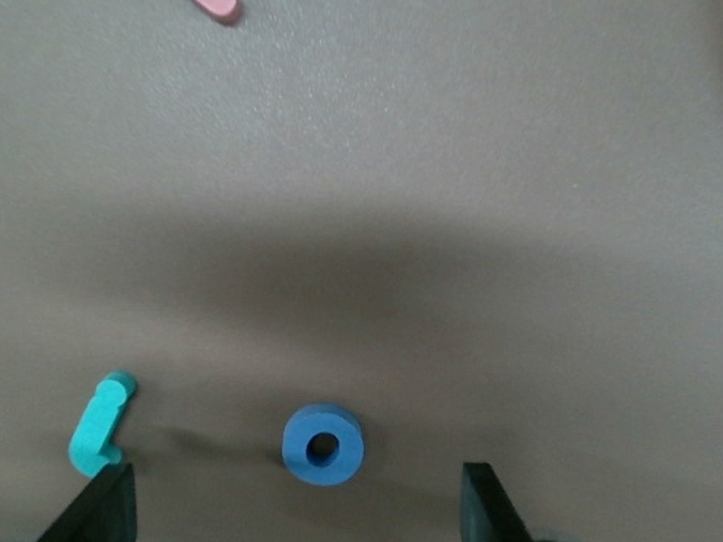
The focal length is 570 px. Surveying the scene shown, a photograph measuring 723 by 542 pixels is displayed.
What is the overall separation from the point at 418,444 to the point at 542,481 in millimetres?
43

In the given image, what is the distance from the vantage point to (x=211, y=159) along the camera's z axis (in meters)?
0.161

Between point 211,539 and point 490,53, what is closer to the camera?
point 490,53

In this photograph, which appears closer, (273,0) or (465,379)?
(273,0)

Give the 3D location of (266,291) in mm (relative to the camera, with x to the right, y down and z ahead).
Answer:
(-29, 6, 170)

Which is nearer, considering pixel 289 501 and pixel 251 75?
pixel 251 75

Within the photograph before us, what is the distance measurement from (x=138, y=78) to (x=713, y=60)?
0.542ft

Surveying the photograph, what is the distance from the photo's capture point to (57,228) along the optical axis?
162 mm

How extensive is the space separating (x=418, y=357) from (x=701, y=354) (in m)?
0.090

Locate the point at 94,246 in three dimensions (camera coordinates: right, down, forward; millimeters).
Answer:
(-79, -7, 163)

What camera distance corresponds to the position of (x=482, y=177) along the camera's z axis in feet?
0.550

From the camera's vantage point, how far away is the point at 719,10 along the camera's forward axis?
0.163 metres

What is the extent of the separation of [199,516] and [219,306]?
0.071 m

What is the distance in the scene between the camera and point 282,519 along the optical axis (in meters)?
0.184

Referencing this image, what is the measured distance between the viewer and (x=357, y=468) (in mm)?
177

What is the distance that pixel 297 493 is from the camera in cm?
18.3

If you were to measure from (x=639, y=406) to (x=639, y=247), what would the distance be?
52 mm

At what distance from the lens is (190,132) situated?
159 millimetres

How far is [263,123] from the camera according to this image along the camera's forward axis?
0.160 meters

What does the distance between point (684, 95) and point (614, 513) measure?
0.134 meters

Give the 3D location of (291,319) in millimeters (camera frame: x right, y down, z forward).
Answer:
(-21, 15, 172)
